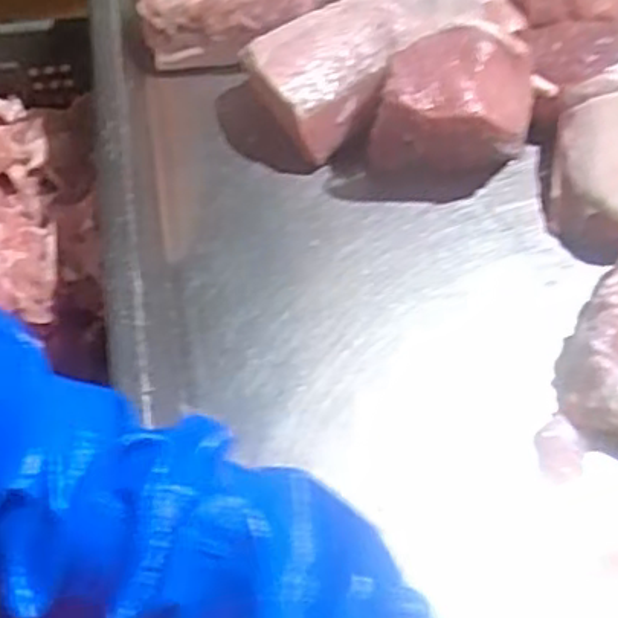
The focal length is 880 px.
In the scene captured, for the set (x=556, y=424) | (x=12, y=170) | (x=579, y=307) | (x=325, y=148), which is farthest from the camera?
(x=12, y=170)

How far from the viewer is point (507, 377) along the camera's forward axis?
631 millimetres

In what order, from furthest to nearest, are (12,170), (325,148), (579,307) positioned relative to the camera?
(12,170), (325,148), (579,307)

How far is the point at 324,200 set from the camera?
728 millimetres

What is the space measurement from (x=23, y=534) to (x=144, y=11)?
0.57 metres

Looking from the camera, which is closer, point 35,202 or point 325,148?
point 325,148

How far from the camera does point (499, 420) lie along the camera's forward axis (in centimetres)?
61.2

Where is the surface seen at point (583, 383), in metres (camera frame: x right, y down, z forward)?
(0.190, 0.052, 0.601)

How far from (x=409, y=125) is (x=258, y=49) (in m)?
0.14

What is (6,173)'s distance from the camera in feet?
2.98

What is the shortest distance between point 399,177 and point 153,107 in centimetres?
25.7

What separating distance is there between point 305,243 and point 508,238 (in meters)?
0.16

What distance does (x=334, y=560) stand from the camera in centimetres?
32.0

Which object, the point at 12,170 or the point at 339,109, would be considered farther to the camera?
the point at 12,170

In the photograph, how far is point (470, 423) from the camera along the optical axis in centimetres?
61.3

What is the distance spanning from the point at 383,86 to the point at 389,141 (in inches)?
1.92

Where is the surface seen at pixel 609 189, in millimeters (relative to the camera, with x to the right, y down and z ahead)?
(229, -90, 666)

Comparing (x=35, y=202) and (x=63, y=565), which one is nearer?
(x=63, y=565)

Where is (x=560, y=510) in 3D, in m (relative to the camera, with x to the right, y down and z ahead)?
(0.165, 0.132, 0.565)

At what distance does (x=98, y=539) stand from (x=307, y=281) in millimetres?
389

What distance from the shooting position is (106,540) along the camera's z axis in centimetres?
31.6

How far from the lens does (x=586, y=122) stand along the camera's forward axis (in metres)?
0.70

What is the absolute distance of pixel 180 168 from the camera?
2.572 ft
